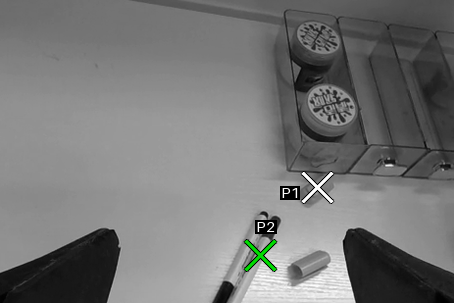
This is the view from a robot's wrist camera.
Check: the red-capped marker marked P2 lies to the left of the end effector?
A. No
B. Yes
A
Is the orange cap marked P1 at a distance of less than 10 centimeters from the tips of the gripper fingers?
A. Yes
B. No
B
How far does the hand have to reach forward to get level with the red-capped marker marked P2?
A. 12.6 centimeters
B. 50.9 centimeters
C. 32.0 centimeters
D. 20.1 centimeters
A
